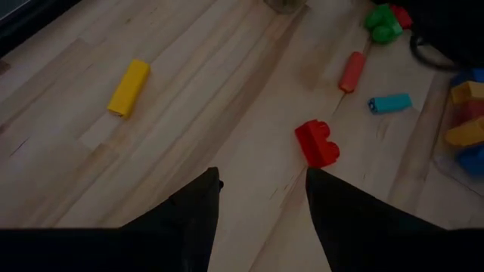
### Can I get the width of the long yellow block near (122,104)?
24 mm or so.

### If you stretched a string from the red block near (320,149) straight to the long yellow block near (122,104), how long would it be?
Close to 254 mm.

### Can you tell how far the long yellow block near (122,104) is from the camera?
About 293 mm.

